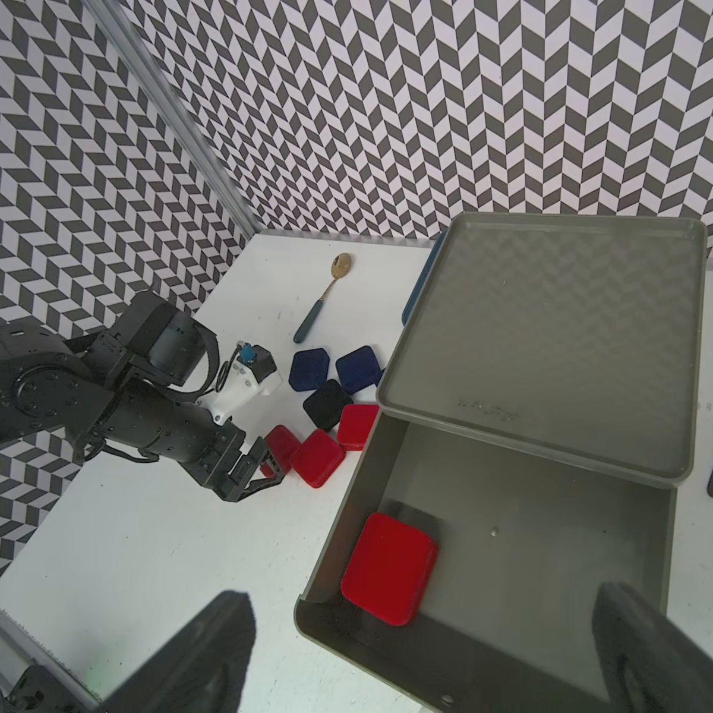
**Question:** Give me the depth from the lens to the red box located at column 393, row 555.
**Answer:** 27.4 centimeters

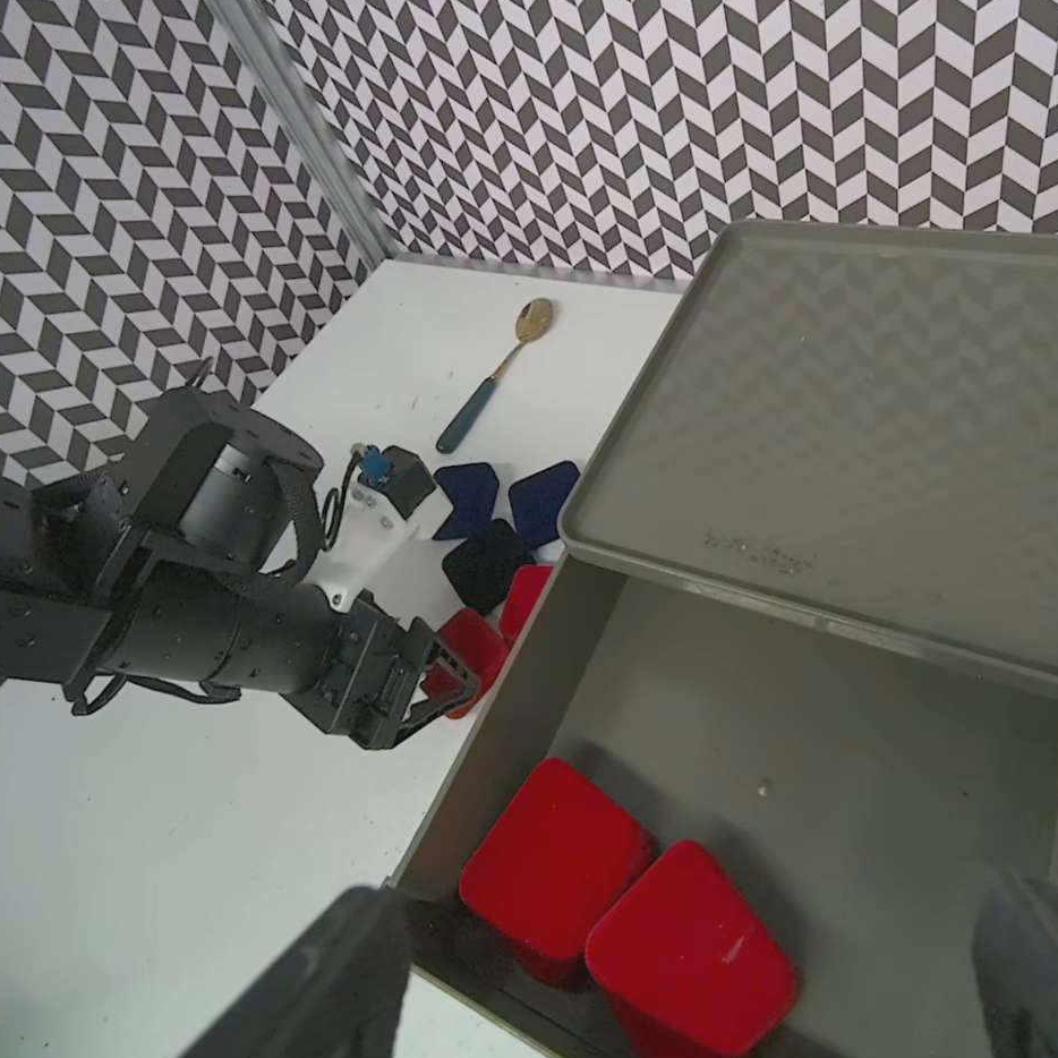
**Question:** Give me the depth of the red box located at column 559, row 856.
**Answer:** 27.0 centimeters

